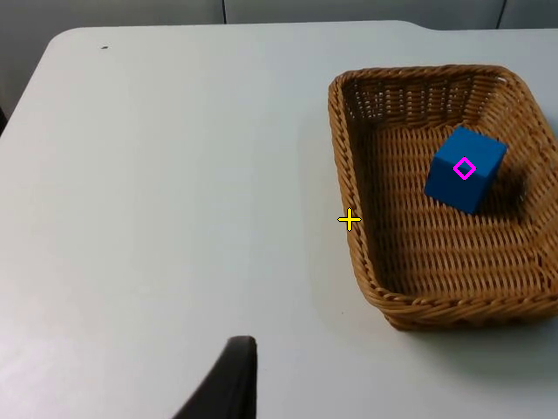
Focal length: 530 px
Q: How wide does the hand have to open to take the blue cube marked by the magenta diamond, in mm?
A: 54 mm
